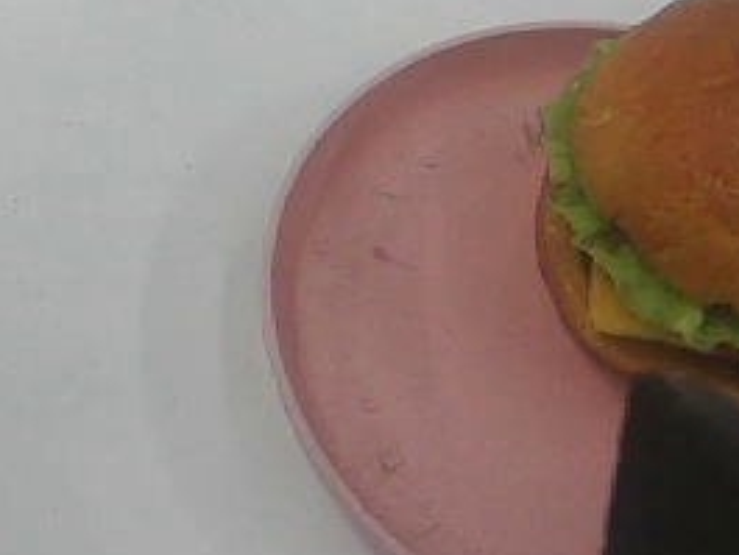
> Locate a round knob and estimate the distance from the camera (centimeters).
I can't spot any round knob.
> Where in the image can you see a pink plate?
414,372
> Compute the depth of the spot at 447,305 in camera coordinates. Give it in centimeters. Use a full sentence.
In camera coordinates, the spot at 447,305 has a depth of 41.3 centimetres.
